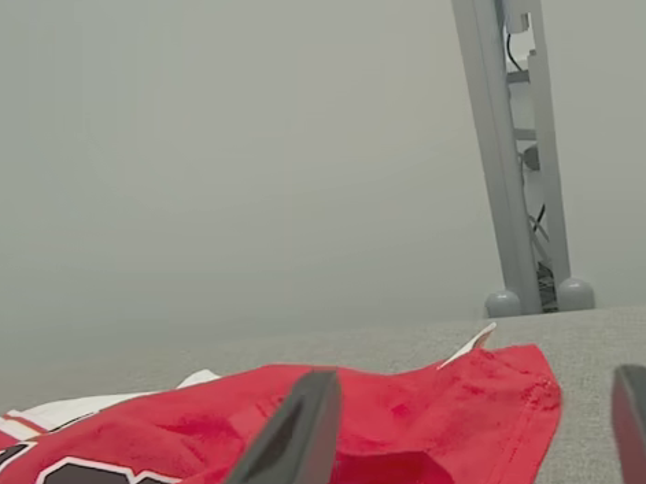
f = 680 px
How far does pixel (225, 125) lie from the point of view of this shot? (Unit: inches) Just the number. 27.9
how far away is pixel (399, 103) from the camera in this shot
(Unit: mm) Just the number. 647
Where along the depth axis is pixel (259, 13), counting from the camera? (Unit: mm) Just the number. 653
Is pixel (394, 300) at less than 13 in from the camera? no
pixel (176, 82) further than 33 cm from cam yes
